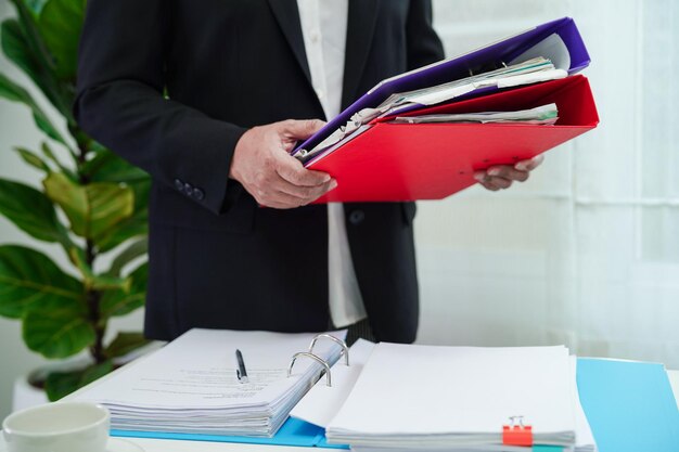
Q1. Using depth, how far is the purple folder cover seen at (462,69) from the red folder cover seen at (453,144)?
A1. 3.0 inches

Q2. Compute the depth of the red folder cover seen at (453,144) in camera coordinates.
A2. 39.2 inches

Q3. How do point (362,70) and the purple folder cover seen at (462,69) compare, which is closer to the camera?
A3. the purple folder cover seen at (462,69)

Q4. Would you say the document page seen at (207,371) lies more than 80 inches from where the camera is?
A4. no

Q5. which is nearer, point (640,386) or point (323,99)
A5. point (640,386)

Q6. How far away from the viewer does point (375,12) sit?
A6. 49.9 inches

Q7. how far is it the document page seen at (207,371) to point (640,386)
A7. 16.4 inches

